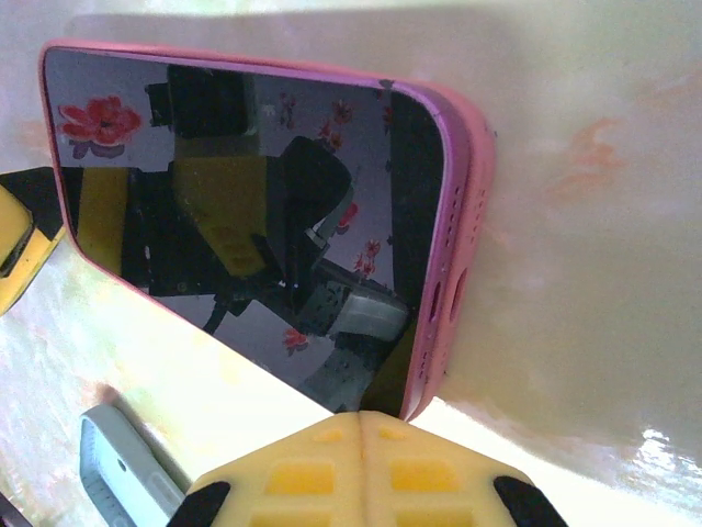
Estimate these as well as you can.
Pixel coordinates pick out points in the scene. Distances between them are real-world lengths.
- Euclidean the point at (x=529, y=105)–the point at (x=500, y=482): 0.061 meters.
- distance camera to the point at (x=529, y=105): 0.074 meters.
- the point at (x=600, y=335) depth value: 0.077 meters.
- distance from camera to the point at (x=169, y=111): 0.103 meters.
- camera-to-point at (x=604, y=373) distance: 0.079 meters.
